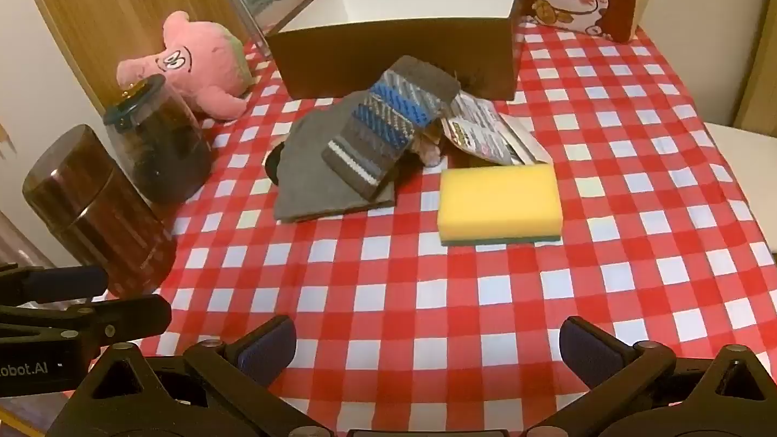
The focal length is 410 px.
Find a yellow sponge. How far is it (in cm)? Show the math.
Location: (514, 202)
Edge pixels: (439, 206), (559, 200)
Span in the image = sqrt((559 - 439)**2 + (206 - 200)**2) = 120 px
Real span ~ 10.8 cm
Depth = focal length * real span / span in the image = 410 * 10.8 / 120 = 36.9 cm
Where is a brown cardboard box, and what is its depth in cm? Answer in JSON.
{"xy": [463, 19], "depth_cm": 41.9}
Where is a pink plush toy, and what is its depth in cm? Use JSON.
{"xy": [204, 63], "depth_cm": 52.2}
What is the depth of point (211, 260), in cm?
41.4
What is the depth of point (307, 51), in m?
0.510
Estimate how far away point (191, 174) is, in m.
0.478
